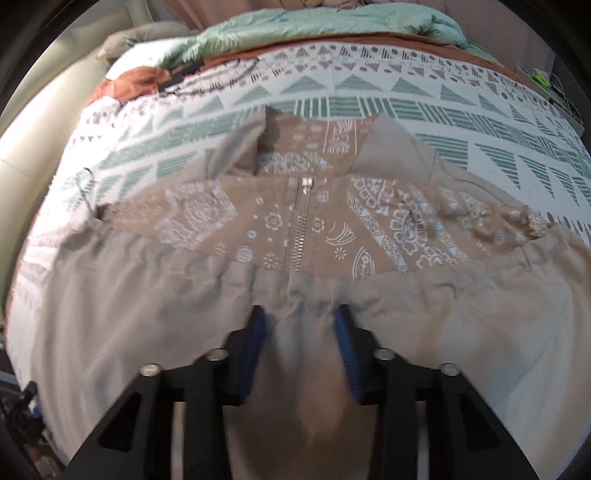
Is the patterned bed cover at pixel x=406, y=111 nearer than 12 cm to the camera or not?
No.
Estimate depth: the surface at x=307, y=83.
28.1 cm.
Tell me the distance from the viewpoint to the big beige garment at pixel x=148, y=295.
14.0 cm.
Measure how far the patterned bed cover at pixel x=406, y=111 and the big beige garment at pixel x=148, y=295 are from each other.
33.3 cm.
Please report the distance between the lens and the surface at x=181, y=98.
36.0 cm.
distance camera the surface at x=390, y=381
6.2 cm.
